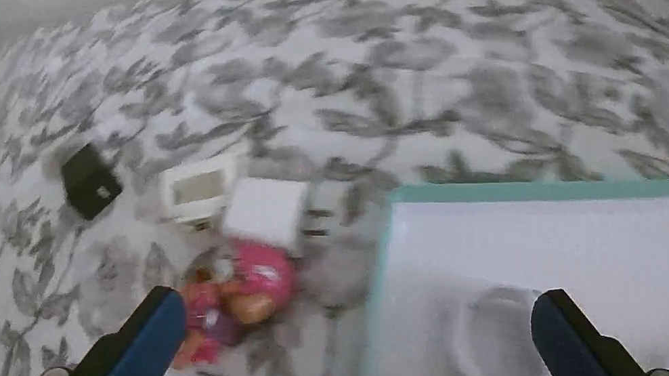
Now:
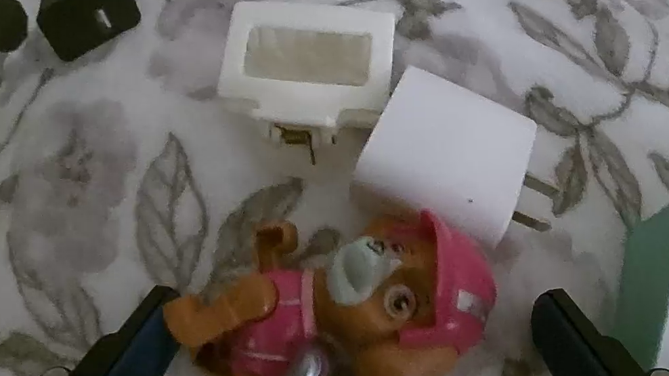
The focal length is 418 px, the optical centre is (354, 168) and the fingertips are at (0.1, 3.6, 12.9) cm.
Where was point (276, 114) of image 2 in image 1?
[188, 218]
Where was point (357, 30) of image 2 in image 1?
[215, 169]
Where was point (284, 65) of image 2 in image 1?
[188, 195]
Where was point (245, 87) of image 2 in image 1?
[175, 210]
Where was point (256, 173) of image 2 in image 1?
[194, 249]
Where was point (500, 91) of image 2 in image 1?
[308, 168]
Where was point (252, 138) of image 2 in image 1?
[187, 233]
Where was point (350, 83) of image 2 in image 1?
[217, 195]
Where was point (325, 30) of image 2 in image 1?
[201, 174]
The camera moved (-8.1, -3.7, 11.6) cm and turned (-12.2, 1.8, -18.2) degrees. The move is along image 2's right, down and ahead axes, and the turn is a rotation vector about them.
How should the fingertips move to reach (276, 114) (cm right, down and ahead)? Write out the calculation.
Same point in image 1: (188, 218)
Lens distortion: too large to triangulate
Estimated depth ≈ 11.3 cm
Right of the camera = (x - centre x) · depth / focal length = (276 - 354) · 11.3 / 418 = -2.1 cm
Down from the camera = (y - centre y) · depth / focal length = (114 - 168) · 11.3 / 418 = -1.5 cm
From the fingertips = (right, down, depth) - fingertips = (-2.1, -1.5, 11.3) - (0.1, 3.6, 12.9) = (-2.2, -5.1, -1.6) cm
Is that point where the fingertips would close? no
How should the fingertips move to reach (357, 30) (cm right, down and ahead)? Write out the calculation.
Same point in image 1: (215, 169)
Lens distortion: too large to triangulate
Estimated depth ≈ 12.0 cm
Right of the camera = (x - centre x) · depth / focal length = (357 - 354) · 12.0 / 418 = 0.1 cm
Down from the camera = (y - centre y) · depth / focal length = (30 - 168) · 12.0 / 418 = -4.0 cm
From the fingertips = (right, down, depth) - fingertips = (0.1, -4.0, 12.0) - (0.1, 3.6, 12.9) = (0.0, -7.6, -0.9) cm
Is that point where the fingertips would close? no
